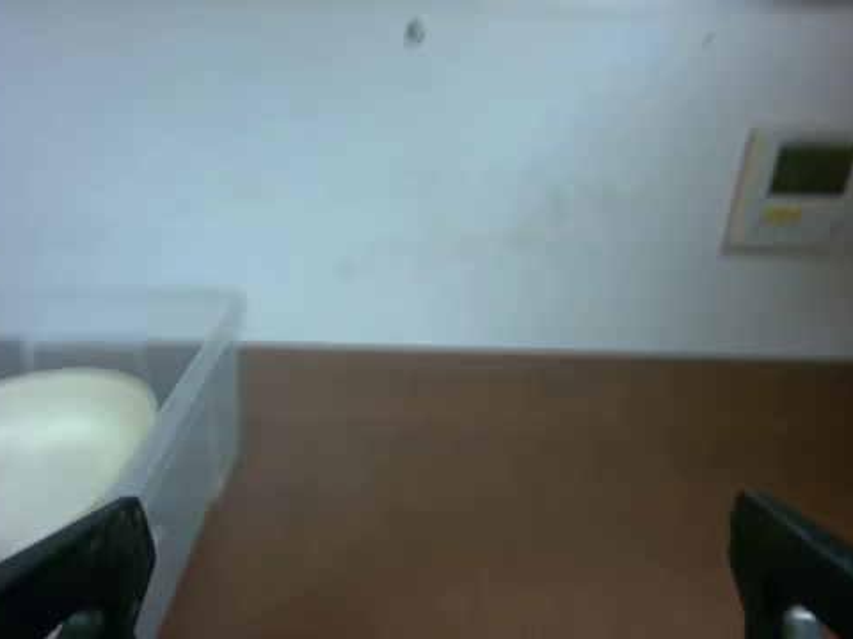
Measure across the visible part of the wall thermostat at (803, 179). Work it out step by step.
Real size ≈ 12.6 cm
Edge pixels: (803, 128), (803, 247)
Size in the image = 247 - 128 = 119 px
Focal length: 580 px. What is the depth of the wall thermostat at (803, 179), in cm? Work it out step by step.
Distance = focal length × real size / size in the image = 580 × 12.6 / 119 = 61.4 cm
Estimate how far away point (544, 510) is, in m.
0.443
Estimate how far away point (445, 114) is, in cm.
57.2
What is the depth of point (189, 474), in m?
0.368
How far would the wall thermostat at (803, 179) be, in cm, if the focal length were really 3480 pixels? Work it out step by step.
Distance = focal length × real size / size in the image = 3480 × 12.6 / 119 = 368.5 cm
